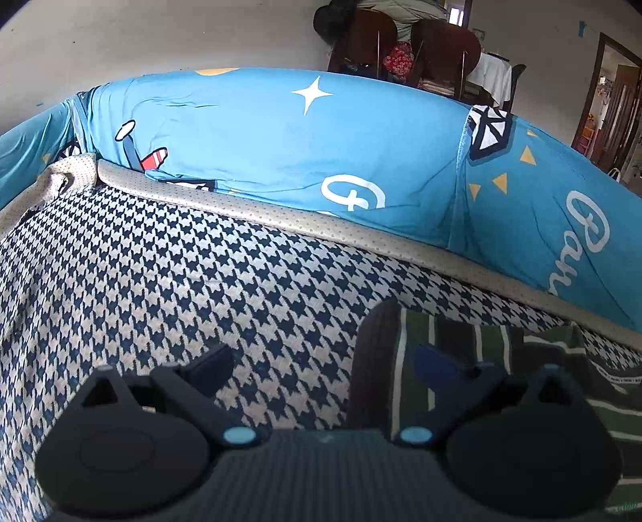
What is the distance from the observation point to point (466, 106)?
268mm

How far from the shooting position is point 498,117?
0.261 metres

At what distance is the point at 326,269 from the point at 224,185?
7.78 inches

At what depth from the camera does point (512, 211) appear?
0.279 metres

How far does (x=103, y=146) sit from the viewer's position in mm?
409

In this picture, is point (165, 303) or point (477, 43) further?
point (477, 43)

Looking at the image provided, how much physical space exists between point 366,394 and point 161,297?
0.209m

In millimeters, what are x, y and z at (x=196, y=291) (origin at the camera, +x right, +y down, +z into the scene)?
(-126, 14, 267)

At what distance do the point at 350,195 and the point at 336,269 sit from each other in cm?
9.3

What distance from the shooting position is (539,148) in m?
0.247

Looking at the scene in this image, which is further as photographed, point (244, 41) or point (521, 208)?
point (244, 41)

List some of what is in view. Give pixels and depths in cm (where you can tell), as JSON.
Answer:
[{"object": "houndstooth cloth", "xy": [161, 289], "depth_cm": 26.6}, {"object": "blue sheet", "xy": [301, 153], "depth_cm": 33.0}, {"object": "striped garment", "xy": [462, 361]}]

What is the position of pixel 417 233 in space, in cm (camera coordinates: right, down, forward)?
(10.1, -4.9, 32.4)

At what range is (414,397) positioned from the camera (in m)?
0.208

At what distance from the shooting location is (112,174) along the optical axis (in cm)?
38.9

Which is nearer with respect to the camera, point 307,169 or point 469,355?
point 469,355

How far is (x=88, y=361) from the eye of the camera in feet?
0.655

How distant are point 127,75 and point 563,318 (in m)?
1.213
